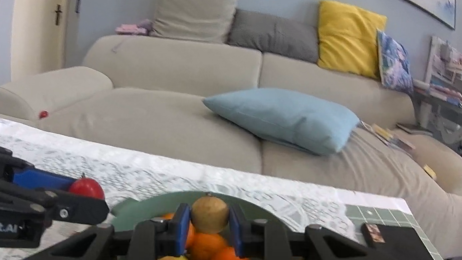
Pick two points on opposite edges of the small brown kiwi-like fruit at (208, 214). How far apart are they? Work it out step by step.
True span ≈ 2.1 cm
Edge pixels: (207, 233), (211, 196)
Span in pixels = sqrt((211 - 207)^2 + (233 - 196)^2) = 37 px
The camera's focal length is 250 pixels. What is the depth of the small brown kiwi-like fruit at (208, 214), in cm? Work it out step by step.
Depth = focal length * true span / span in pixels = 250 * 2.1 / 37 = 14.2 cm
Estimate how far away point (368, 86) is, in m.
1.13
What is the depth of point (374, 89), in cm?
112.2
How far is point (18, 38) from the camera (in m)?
1.76
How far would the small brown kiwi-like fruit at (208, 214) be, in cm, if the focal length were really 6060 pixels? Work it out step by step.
Depth = focal length * true span / span in pixels = 6060 * 2.1 / 37 = 343.9 cm
